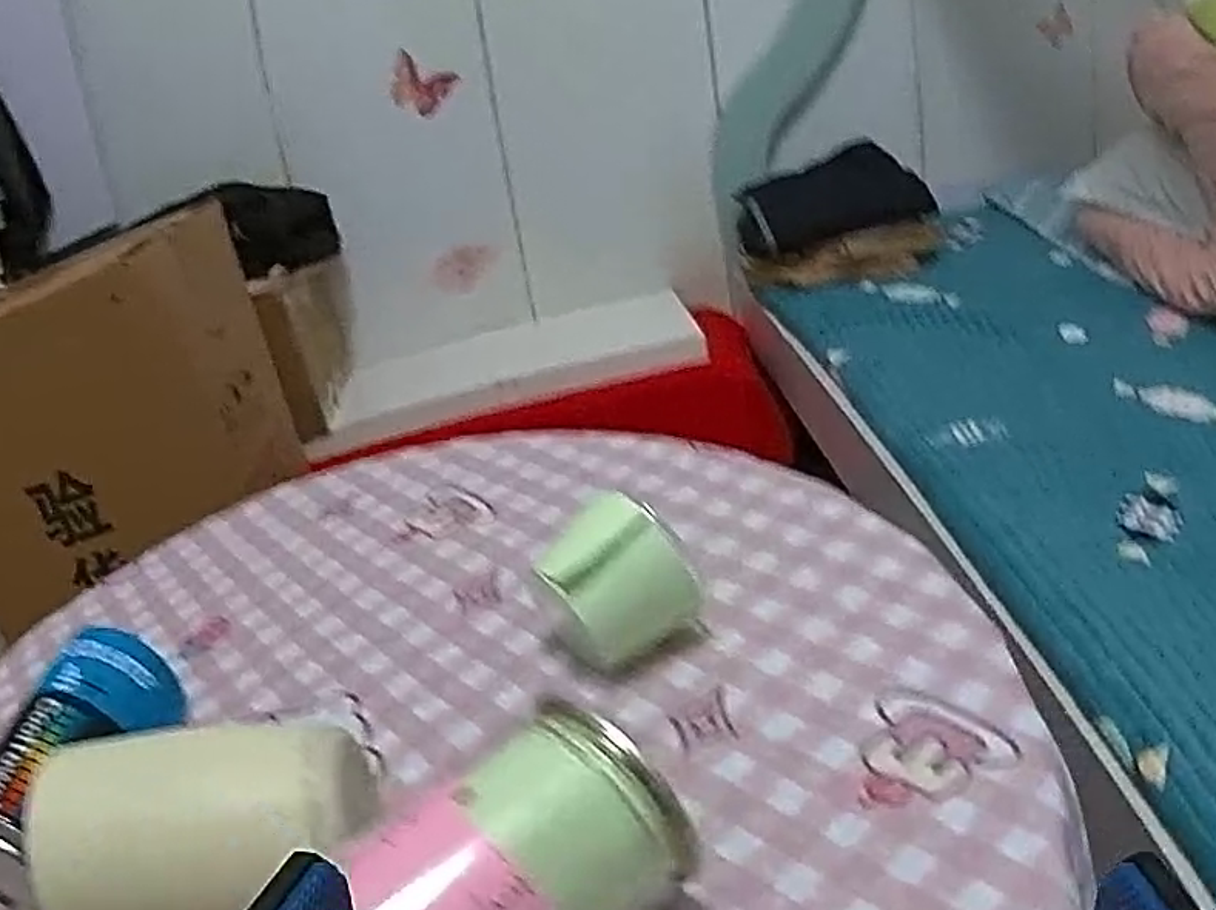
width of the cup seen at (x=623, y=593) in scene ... 2 inches
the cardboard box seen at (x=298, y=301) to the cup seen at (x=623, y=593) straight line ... 53 inches
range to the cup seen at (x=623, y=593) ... 13 inches
